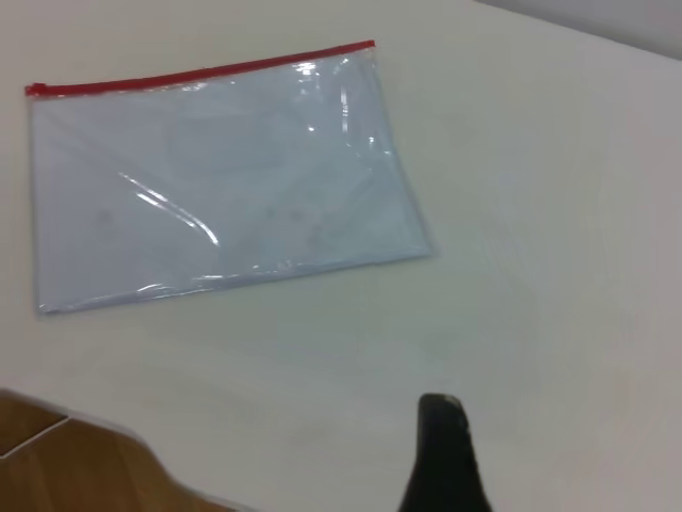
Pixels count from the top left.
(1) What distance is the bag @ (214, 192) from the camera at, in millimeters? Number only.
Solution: 555
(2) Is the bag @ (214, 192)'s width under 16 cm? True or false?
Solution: False.
